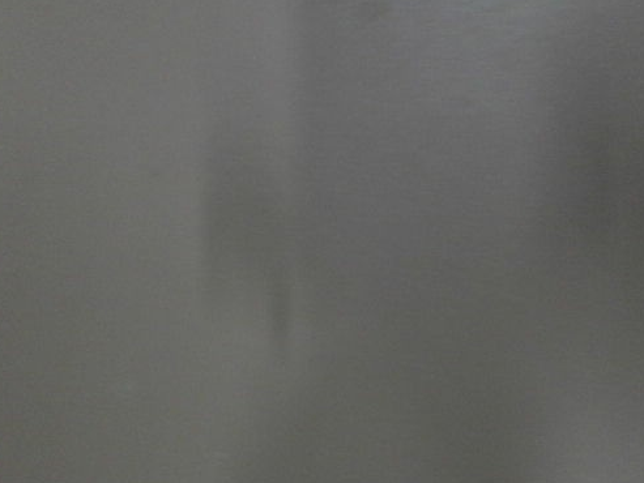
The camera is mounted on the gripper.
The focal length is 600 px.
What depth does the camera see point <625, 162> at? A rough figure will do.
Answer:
That's 23 centimeters.
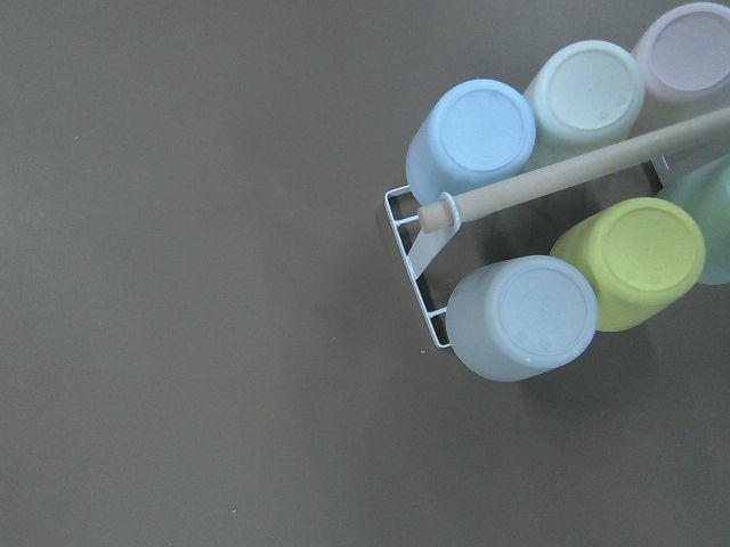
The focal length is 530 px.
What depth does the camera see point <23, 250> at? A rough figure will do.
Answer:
That's 42 centimeters.
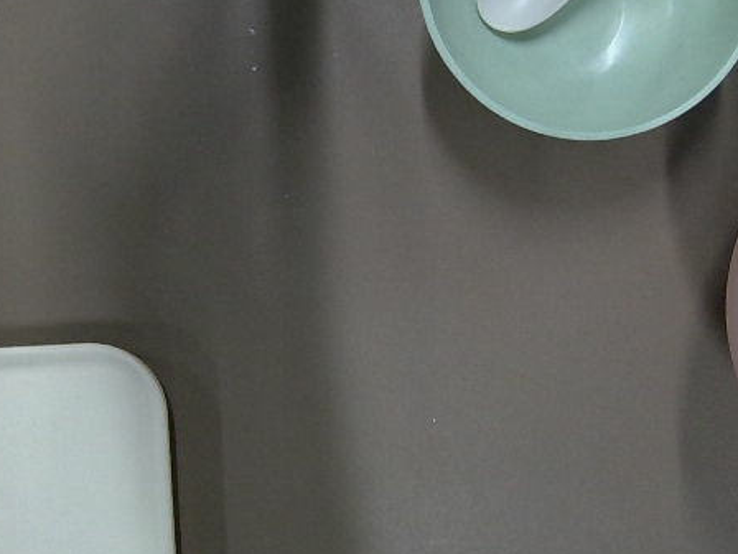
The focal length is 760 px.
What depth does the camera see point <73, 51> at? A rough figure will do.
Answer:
That's 36 centimeters.
